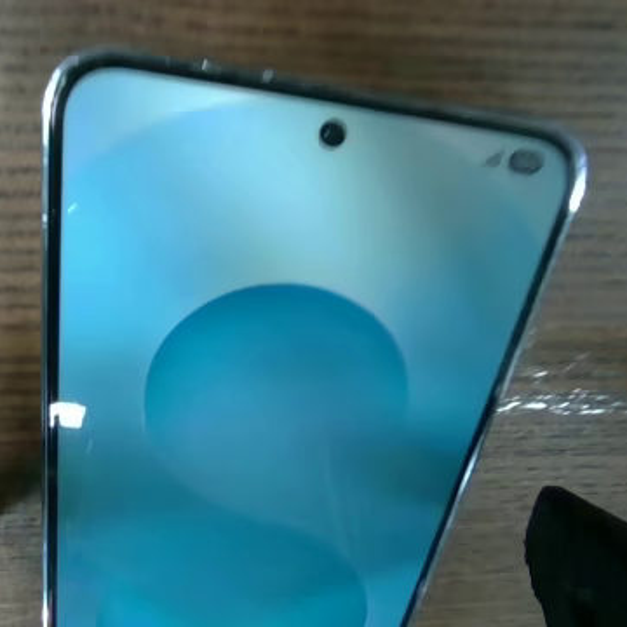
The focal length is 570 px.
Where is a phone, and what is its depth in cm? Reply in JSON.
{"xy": [303, 232], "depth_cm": 8.1}
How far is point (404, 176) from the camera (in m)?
0.080
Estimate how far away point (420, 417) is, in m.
0.097
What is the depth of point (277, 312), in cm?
8.6
